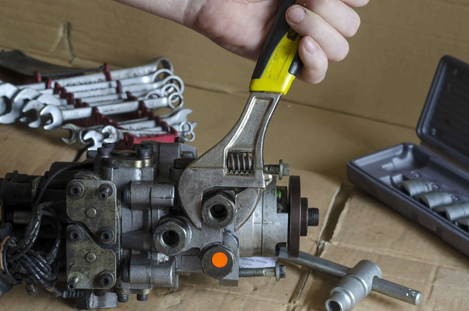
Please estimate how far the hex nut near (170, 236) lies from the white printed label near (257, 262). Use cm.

12.9 centimeters

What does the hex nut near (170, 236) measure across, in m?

0.031 meters

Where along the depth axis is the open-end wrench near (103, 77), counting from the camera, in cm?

94.9 centimeters

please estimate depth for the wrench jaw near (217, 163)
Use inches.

21.6 inches

